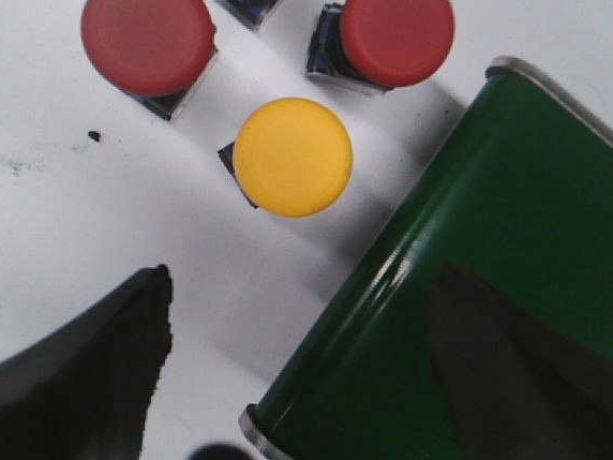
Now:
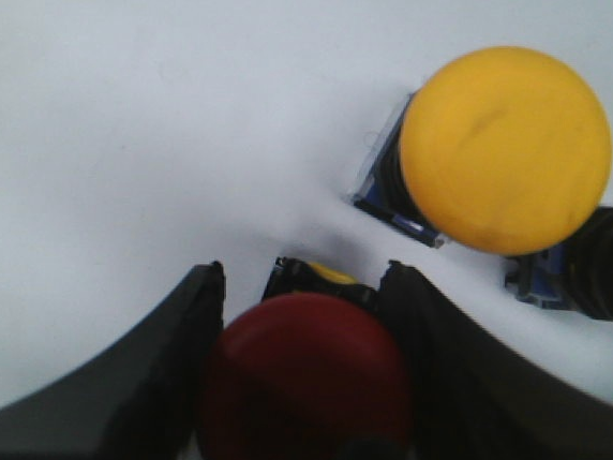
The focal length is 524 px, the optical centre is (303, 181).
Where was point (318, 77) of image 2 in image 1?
out of view
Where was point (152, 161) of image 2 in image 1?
out of view
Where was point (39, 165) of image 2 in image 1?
out of view
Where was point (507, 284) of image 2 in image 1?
[307, 72]
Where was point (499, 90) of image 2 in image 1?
out of view
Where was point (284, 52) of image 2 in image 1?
out of view
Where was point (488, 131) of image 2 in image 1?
out of view
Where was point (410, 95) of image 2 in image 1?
out of view
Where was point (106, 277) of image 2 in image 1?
[15, 4]
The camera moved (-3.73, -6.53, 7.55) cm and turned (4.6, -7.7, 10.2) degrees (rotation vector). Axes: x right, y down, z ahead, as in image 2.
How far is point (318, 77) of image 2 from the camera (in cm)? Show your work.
Match in image 1: out of view, so can't triangulate
Depth ~ 17.3 cm
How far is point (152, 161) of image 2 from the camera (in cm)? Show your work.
Match in image 1: out of view, so can't triangulate
Depth ~ 16.8 cm
